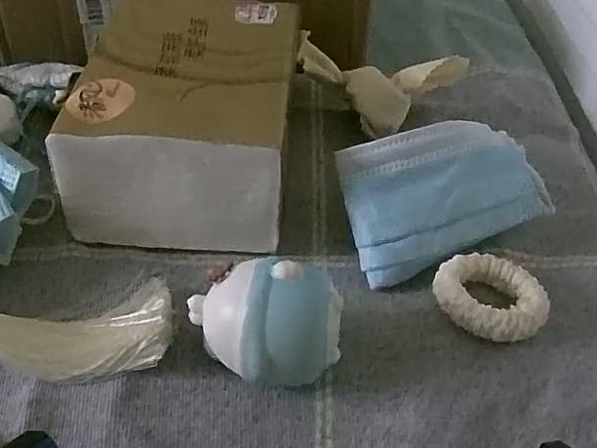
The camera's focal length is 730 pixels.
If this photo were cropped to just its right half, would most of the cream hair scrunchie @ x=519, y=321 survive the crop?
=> yes
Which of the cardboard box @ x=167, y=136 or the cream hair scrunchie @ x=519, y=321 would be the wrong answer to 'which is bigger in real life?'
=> the cream hair scrunchie
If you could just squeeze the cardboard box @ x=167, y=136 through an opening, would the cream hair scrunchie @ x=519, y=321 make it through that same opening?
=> yes
